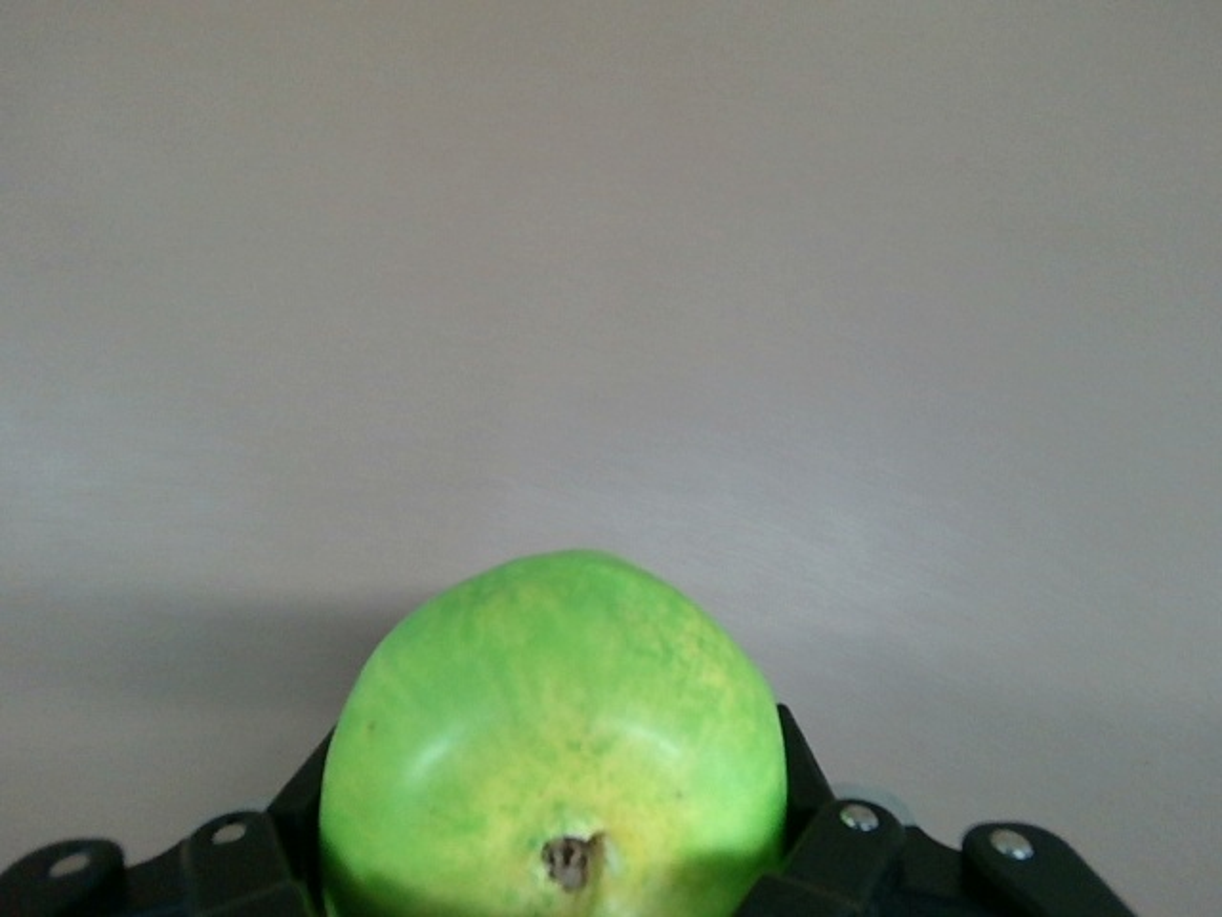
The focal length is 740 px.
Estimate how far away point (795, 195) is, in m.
0.29
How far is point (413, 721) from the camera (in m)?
0.10
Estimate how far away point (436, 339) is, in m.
0.28
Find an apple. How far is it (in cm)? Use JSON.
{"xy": [558, 744], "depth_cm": 10.0}
